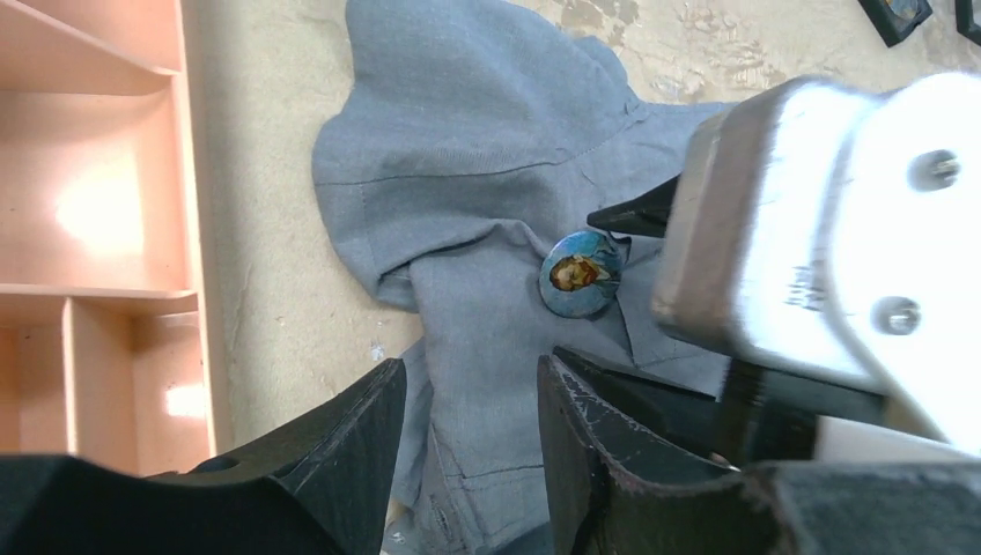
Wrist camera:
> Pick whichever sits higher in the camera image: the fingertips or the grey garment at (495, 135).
the grey garment at (495, 135)
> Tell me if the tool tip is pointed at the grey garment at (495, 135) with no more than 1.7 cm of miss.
yes
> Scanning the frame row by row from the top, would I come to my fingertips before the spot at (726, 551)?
yes
